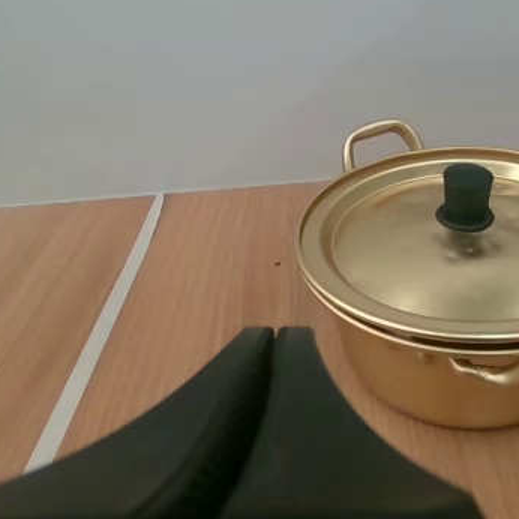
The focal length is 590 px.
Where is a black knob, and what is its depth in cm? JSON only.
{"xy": [464, 198], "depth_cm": 27.0}
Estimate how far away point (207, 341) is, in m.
0.337
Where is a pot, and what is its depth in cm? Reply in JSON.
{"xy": [479, 360], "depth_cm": 22.2}
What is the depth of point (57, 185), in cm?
49.7
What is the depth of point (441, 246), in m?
0.268
